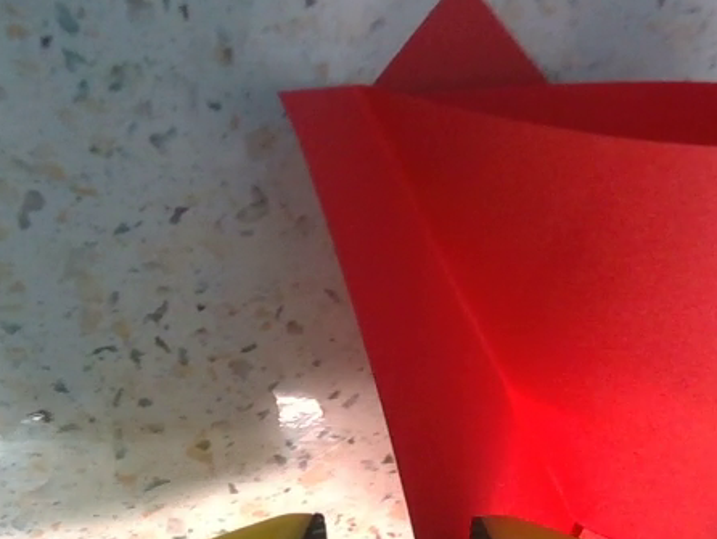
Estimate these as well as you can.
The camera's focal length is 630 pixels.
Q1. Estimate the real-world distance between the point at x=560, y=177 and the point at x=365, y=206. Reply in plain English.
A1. Estimated: 0.027 m.

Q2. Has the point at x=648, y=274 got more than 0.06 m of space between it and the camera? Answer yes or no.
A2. yes

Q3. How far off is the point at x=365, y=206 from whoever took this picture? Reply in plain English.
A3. I'd say 0.089 m.

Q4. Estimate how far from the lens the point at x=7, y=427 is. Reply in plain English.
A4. Close to 0.087 m.

